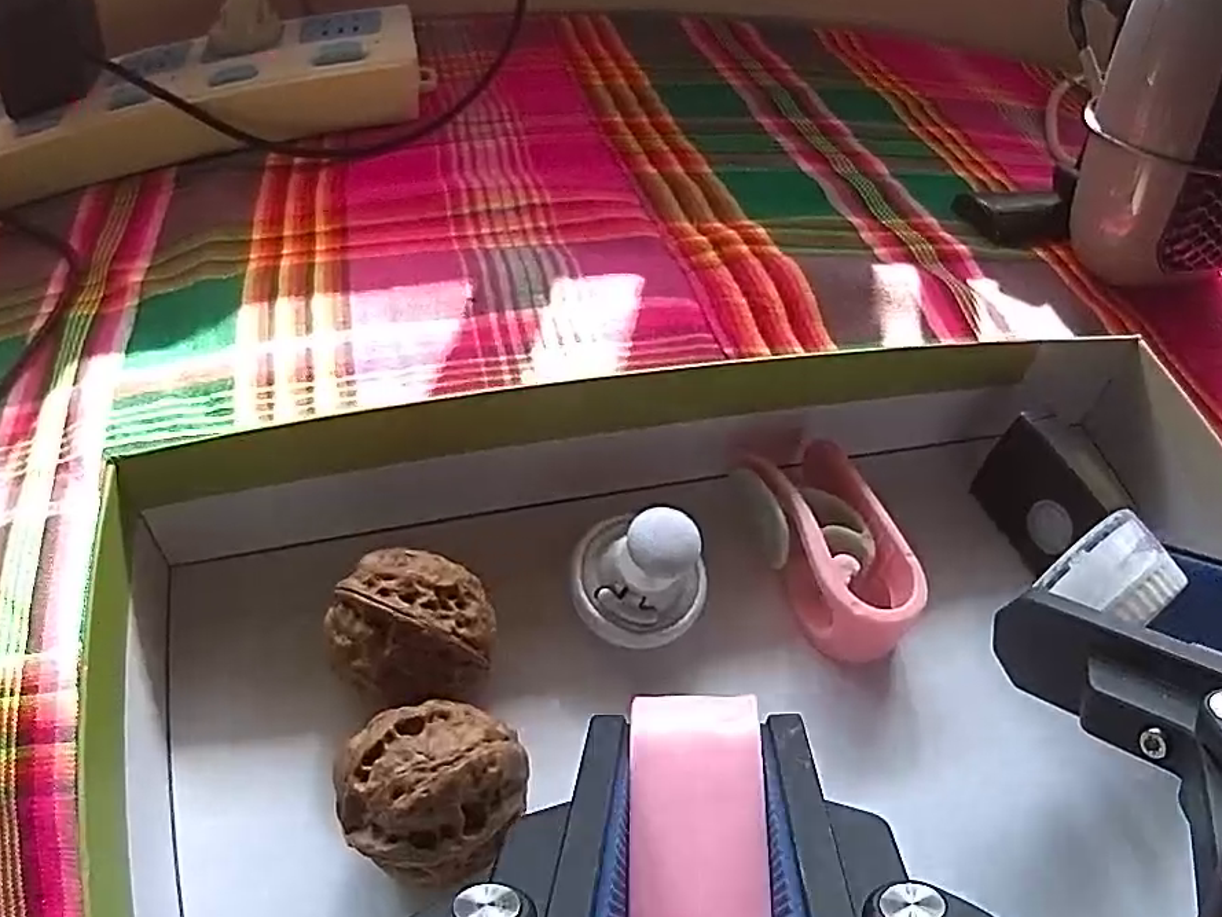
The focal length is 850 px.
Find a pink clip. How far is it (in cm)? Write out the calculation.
Pixel: (855, 587)
Edges: (781, 568), (897, 530)
Size in the image = √((897 - 781)² + (568 - 530)²) = 122 px
Physical size ≈ 2.5 cm
Depth = focal length · physical size / size in the image = 850 · 2.5 / 122 = 17.4 cm
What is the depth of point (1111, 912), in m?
0.142
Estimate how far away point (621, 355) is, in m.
0.215
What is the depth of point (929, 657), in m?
0.172
